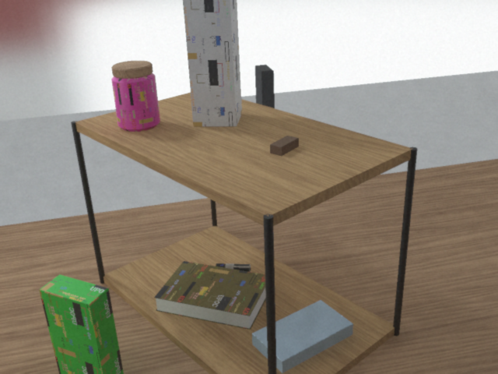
Query: Compute the depth of the book at (213, 294) in camera coordinates. In cm, please.
Result: about 94.7 cm
Query: What's the distance to the jar at (135, 95) from the camera position (cm)?
Result: about 84.4 cm
Query: how far apart the block at (284, 146) and pixel (261, 230)
In cm, please.
Result: about 49.4 cm
Query: From the camera, how far is the block at (284, 146) (cm)?
Result: about 75.8 cm
Query: Can you tell if pixel (202, 359) is more than 200 cm away from the camera?
Result: no
Query: Depth-wise, the box at (304, 334) or pixel (229, 256): which comes first?
Result: the box at (304, 334)
Query: As seen in the photo, which lies farther from the camera: pixel (58, 196) or pixel (307, 163)?
Result: pixel (58, 196)
